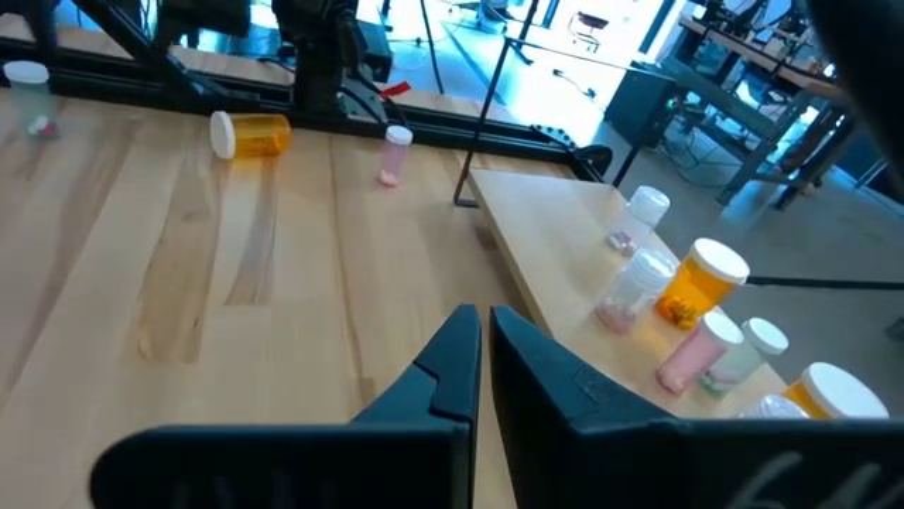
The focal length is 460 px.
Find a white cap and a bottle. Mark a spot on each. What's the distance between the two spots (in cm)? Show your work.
White cap: pixel (714, 255), depth ≈ 35.1 cm
Bottle: pixel (644, 276), depth ≈ 33.8 cm
Offset across the image ≈ 6.2 cm
Depth offset = 35.1 - 33.8 = 1.3 cm
Total distance = sqrt(offset across the image^2 + depth offset^2) = sqrt(6.2^2 + 1.3^2) = 6.3 cm
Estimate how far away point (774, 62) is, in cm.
284.9
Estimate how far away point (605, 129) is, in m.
3.513
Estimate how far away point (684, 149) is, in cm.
358.7
